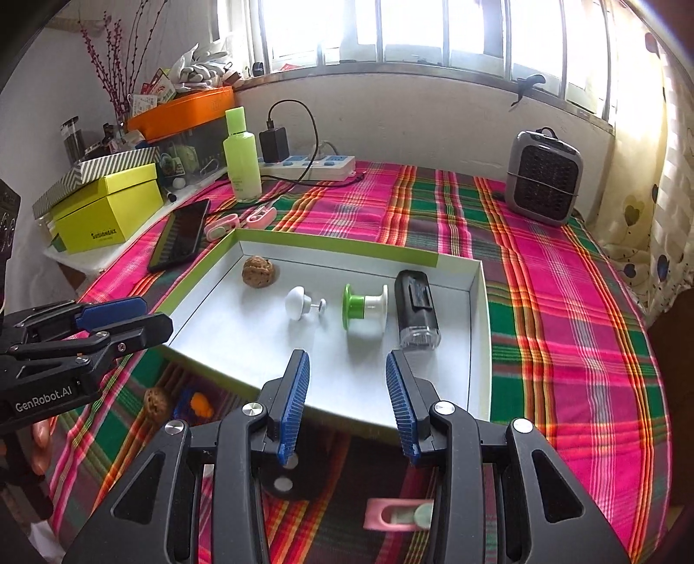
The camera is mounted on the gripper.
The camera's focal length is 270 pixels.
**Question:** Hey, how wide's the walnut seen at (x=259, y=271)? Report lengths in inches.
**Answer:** Around 1.2 inches across.

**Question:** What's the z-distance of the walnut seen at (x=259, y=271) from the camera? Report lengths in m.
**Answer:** 0.225 metres, roughly.

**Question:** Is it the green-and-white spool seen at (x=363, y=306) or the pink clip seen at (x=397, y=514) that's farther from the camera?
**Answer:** The green-and-white spool sits farther back.

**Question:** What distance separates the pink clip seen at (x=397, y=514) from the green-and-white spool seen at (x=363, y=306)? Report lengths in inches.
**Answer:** About 5.4 inches apart.

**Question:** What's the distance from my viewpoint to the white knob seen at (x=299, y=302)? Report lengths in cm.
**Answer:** That's 19.7 centimetres.

